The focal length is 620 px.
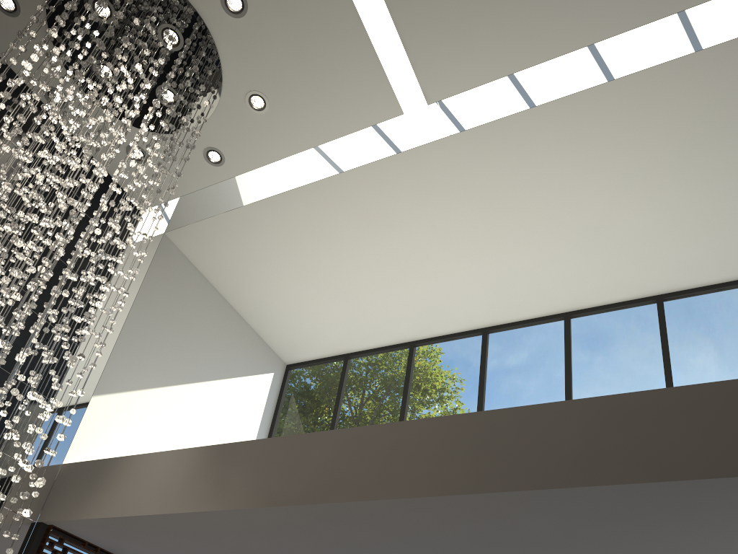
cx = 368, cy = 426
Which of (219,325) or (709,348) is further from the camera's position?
(219,325)

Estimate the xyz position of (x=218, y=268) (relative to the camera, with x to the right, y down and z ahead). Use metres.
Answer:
(-1.61, -1.68, 6.63)

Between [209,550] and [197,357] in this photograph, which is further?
[197,357]

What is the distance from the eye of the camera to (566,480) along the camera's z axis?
2.98m

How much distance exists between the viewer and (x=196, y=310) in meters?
6.59

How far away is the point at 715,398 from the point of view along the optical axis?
2.86m

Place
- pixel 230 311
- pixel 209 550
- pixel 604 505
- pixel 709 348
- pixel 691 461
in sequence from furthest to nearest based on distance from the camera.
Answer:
pixel 230 311
pixel 709 348
pixel 209 550
pixel 604 505
pixel 691 461

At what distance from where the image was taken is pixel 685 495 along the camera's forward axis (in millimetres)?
2857

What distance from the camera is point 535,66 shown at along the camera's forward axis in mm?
4362

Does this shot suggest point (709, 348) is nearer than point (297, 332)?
Yes

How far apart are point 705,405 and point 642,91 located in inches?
109

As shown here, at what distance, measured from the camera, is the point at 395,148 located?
16.7ft

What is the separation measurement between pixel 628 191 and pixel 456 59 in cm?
180

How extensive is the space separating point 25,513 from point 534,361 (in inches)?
189

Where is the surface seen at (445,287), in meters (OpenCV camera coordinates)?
(0.79, -1.42, 6.37)

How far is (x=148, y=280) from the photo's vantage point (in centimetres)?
603

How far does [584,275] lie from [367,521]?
365 centimetres

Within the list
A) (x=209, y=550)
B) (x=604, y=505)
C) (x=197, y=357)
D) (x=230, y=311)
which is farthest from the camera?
(x=230, y=311)

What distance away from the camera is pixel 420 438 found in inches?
138

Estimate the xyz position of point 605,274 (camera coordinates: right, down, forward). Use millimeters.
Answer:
(2249, -1442, 5904)

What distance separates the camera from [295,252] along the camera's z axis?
20.5 ft

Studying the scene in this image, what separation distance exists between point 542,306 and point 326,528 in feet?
12.2

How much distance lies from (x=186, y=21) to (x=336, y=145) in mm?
1371
